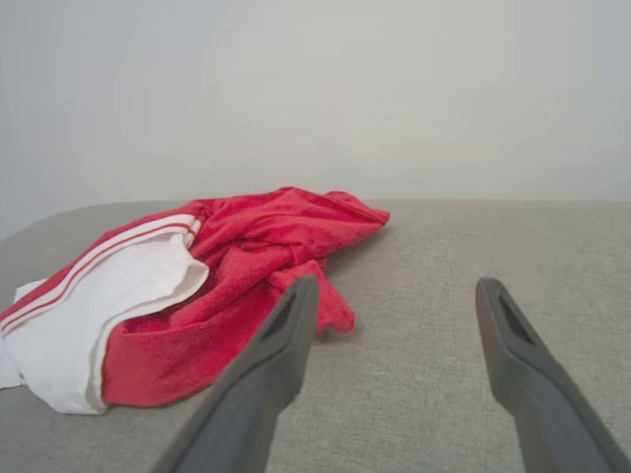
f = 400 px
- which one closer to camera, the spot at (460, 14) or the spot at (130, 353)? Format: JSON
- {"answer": "spot at (130, 353)"}
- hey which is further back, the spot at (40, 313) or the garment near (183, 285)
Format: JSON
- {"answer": "spot at (40, 313)"}
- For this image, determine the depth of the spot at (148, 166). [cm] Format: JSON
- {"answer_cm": 86.6}
